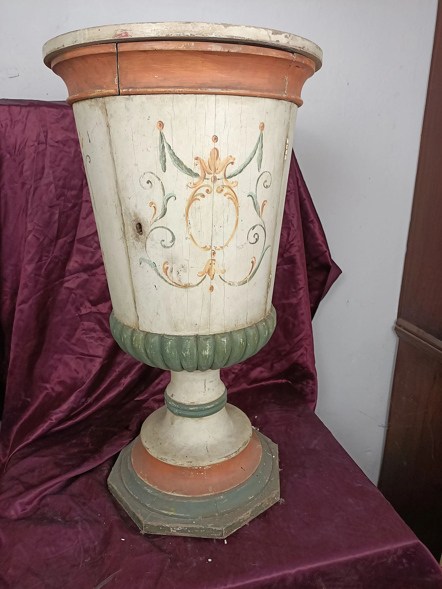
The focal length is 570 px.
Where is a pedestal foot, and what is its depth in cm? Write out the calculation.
Location: (196, 507)
Edge pixels: (119, 502), (279, 494)
Size in pixels = sqrt((279 - 119)^2 + (502 - 494)^2) = 160 px
True size: about 36.0 cm
Depth = focal length * true size / size in pixels = 570 * 36.0 / 160 = 128.2 cm
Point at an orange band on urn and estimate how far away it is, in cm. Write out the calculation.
Location: (182, 69)
Edge pixels: (51, 66), (313, 71)
Size in pixels = sqrt((313 - 51)^2 + (71 - 66)^2) = 262 px
True size: about 48.1 cm
Depth = focal length * true size / size in pixels = 570 * 48.1 / 262 = 104.6 cm
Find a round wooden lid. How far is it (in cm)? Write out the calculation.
Location: (182, 34)
Edge pixels: (48, 41), (321, 50)
Size in pixels = sqrt((321 - 48)^2 + (50 - 41)^2) = 273 px
True size: about 48.4 cm
Depth = focal length * true size / size in pixels = 570 * 48.4 / 273 = 101.1 cm
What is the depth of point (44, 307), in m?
1.607
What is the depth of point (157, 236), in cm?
113.0
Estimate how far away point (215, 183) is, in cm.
109.3
